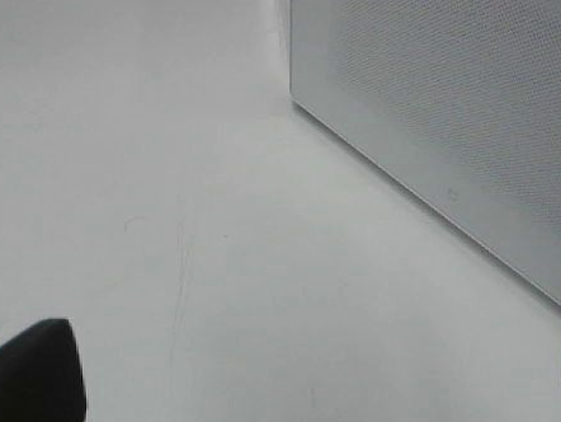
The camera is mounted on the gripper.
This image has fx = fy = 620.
Query: Please report the distance between the lens and pixel x=453, y=85. In millimetres, please. Format: JSON
Result: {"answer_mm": 376}
Query: Determine whether pixel x=213, y=168 or pixel x=545, y=270 is closer to the camera. Format: JSON
Result: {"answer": "pixel x=545, y=270"}
Query: Judging from the image, how far is pixel x=545, y=270 from pixel x=4, y=402? In millimetres, please. Format: JSON
Result: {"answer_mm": 367}
Query: Pixel x=4, y=402 or pixel x=95, y=280, which one's closer? Format: JSON
Result: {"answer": "pixel x=4, y=402"}
Query: How far from the camera would you say pixel x=309, y=155 is? In millimetres, please. Format: JSON
Result: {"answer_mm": 503}
Query: What's the camera depth reading for pixel x=133, y=131? In millimetres, please. Format: JSON
Result: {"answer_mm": 523}
Query: How distant is pixel x=453, y=85 from pixel x=213, y=168? In millimetres, please. Format: JSON
Result: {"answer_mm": 203}
